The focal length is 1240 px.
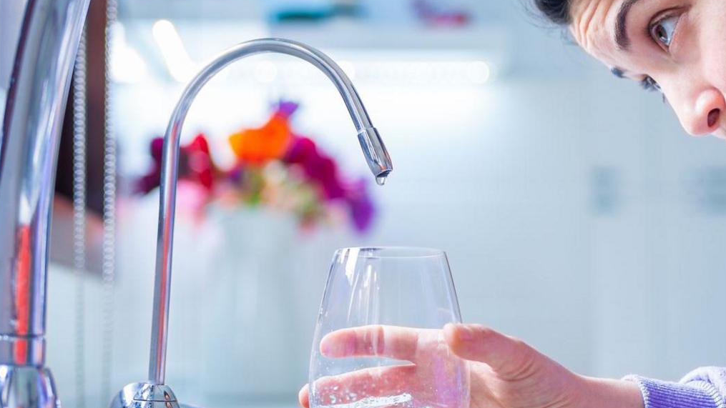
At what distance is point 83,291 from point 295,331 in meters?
0.81

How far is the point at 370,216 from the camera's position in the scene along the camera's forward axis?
8.93 ft

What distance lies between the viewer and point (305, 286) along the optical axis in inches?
115

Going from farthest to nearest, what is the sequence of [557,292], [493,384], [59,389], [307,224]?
1. [557,292]
2. [307,224]
3. [59,389]
4. [493,384]

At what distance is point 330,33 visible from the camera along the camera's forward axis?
9.24ft

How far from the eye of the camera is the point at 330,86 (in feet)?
10.2

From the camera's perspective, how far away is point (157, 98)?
3073mm

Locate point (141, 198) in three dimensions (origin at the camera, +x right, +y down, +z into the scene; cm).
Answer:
(-50, -1, 278)

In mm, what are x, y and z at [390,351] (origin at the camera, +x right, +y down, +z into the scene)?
(16, 85, 719)

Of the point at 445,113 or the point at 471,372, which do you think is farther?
the point at 445,113

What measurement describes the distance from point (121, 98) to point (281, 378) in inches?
33.3

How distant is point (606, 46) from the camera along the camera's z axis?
98 centimetres

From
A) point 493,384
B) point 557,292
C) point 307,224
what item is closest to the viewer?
point 493,384

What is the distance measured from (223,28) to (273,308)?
0.63 m

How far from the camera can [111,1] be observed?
7.73ft

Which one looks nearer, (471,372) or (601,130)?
(471,372)

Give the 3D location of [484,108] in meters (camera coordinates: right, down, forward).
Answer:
(0.31, -0.24, 3.10)

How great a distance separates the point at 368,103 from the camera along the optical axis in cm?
306

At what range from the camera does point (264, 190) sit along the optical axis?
101 inches

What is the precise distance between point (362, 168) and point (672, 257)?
768 mm

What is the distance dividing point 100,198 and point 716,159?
1.36 meters

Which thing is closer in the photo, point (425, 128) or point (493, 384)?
point (493, 384)

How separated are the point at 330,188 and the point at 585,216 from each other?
775 millimetres
